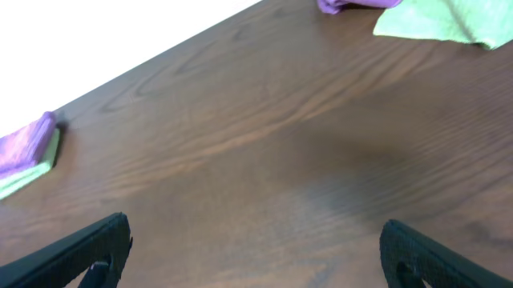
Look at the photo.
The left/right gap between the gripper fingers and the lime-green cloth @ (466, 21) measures 257 mm to the right.
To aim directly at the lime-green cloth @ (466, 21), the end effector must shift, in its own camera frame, up.
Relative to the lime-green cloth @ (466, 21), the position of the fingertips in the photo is lower.
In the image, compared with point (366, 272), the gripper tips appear higher.
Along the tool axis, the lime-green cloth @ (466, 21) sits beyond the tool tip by 279 mm.
